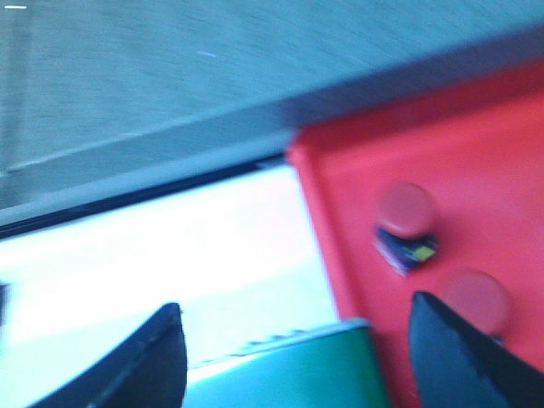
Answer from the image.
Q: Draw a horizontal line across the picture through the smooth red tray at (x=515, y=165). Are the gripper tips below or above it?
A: below
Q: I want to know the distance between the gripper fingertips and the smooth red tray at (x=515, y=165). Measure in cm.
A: 32.1 centimeters
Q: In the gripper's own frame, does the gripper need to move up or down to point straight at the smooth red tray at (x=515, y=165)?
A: down
